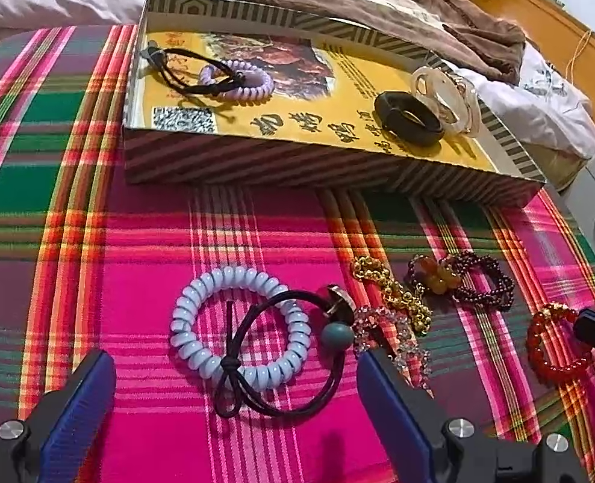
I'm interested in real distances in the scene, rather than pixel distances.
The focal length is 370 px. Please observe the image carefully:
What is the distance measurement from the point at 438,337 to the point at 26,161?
23.8 cm

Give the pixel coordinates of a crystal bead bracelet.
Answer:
(394, 337)

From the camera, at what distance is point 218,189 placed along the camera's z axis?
18.7 centimetres

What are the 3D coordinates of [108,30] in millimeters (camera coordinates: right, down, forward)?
(-169, -203, 273)

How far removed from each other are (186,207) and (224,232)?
0.023 m

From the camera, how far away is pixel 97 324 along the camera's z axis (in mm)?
125

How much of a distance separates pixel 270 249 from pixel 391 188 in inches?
3.74

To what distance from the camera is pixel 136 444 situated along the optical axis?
0.339 feet

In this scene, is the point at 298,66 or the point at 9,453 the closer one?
the point at 9,453

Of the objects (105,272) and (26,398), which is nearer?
(26,398)

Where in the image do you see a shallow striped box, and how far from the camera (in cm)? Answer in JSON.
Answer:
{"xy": [303, 169], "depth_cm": 19.1}

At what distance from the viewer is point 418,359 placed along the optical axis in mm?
163

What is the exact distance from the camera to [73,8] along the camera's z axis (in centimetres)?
42.0

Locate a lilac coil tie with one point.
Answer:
[263, 87]

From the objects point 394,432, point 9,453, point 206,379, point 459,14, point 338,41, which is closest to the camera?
point 9,453

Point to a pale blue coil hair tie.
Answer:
(237, 331)

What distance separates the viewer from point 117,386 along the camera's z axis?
0.114 m

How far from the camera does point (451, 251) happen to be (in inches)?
8.69

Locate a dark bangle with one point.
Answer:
(409,118)

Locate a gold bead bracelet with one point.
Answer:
[394, 295]

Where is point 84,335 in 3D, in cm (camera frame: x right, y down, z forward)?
(-7.9, 3.6, 12.0)

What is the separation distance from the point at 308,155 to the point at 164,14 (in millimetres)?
238

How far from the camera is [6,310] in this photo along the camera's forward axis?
0.112m
